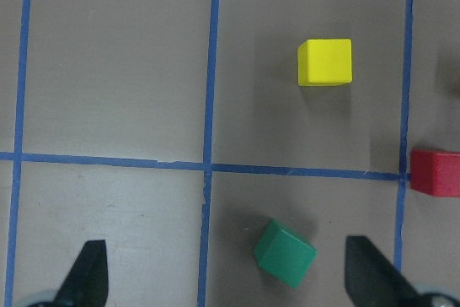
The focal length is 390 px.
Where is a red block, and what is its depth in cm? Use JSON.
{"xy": [435, 168], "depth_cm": 43.7}
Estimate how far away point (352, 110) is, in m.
0.487
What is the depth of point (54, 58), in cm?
49.4
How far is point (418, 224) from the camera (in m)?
0.482
